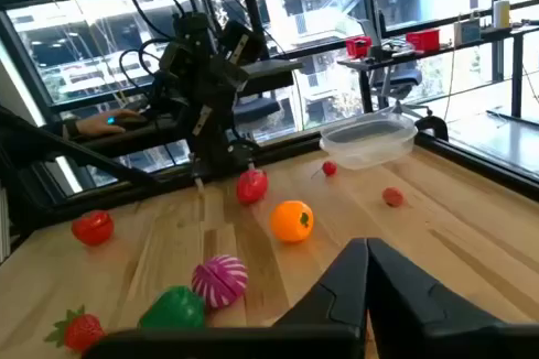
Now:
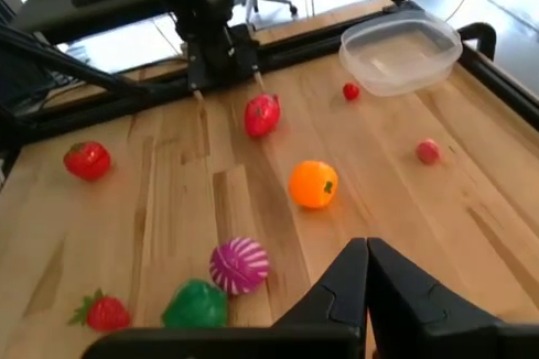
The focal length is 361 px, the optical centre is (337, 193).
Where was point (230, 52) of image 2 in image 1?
[230, 149]
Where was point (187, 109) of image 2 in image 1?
[188, 194]
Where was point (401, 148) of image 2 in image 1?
[372, 199]
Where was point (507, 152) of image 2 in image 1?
[462, 192]
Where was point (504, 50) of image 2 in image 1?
hidden
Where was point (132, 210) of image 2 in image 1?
[126, 263]
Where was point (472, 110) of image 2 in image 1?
[431, 171]
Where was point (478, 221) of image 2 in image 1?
[440, 238]
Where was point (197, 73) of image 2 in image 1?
[200, 165]
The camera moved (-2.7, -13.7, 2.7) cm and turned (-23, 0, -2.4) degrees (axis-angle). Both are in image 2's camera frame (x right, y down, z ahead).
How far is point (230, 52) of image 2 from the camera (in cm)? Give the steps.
In image 1: (230, 149)
Lens distortion: small
Without the rotation = (230, 149) rotated by (23, 0, 2.4) degrees = (220, -20)
Shift in y = -20 - 52 = -72 px
Pixels from centre = -20 - 193 = -213 px
Depth = (focal length * move down - pixels from centre * move ahead) / shift = (361 * (-13.7) - (-213) * 2.7) / (-72) = (-4945.7 - (-575.1)) / (-72) = -4370.6 / (-72) = 60.7 cm
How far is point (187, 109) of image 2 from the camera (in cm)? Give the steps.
In image 1: (188, 194)
Lens distortion: small
Without the rotation = (188, 194) rotated by (23, 0, 2.4) degrees = (178, 34)
Shift in y = 34 - 109 = -75 px
Pixels from centre = 34 - 193 = -159 px
Depth = (focal length * move down - pixels from centre * move ahead) / shift = (361 * (-13.7) - (-159) * 2.7) / (-75) = (-4945.7 - (-429.3)) / (-75) = -4516.4 / (-75) = 60.2 cm
